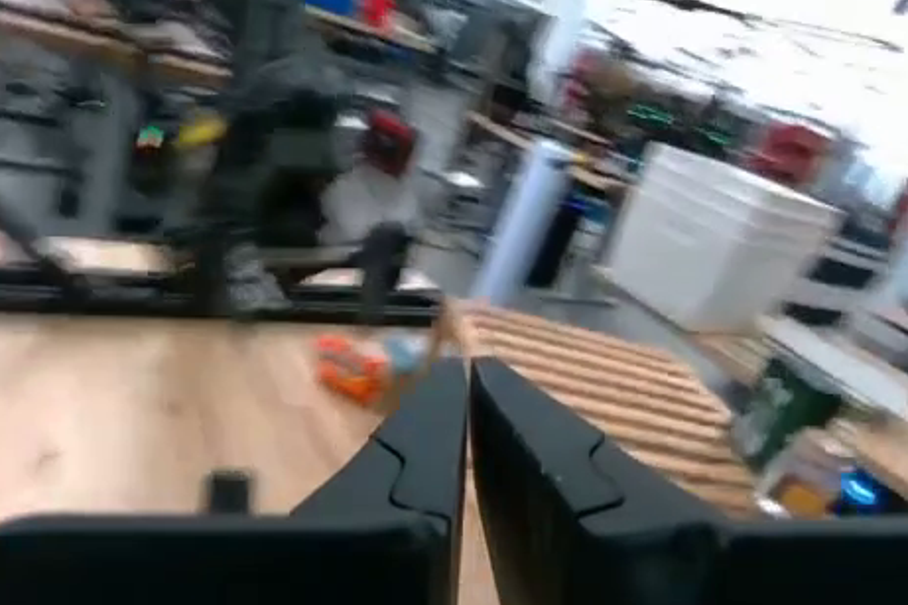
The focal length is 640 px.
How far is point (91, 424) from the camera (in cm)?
53.6
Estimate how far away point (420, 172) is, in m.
4.929
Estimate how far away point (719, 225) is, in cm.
127.0
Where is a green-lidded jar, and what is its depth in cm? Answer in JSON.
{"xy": [794, 404], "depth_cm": 44.2}
